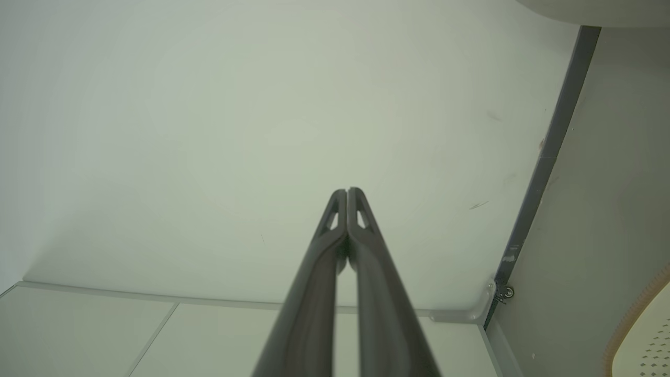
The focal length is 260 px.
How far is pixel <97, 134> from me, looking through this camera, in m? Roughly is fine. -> It's 0.72m away.
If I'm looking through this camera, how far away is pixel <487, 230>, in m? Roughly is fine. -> It's 0.84m away.
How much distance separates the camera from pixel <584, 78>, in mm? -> Estimated at 592mm.
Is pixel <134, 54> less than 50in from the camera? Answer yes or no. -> yes
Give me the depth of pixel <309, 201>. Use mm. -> Roughly 817mm.
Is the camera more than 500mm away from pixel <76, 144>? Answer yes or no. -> yes
